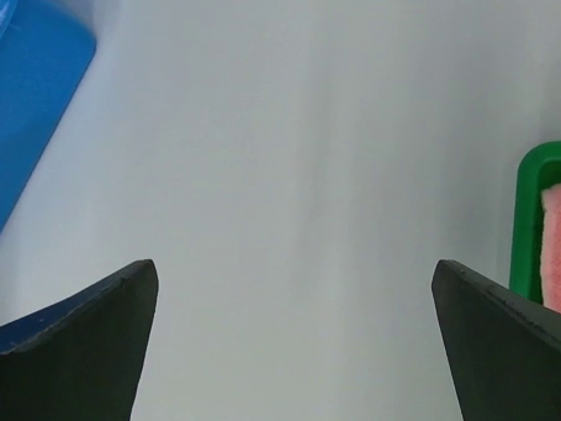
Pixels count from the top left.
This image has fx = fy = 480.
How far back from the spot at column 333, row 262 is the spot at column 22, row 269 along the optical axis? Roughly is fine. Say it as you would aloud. eight inches
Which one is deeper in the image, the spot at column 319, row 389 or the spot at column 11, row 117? the spot at column 11, row 117
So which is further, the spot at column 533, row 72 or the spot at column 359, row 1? the spot at column 359, row 1
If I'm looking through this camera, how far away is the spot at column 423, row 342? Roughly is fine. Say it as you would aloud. fourteen inches
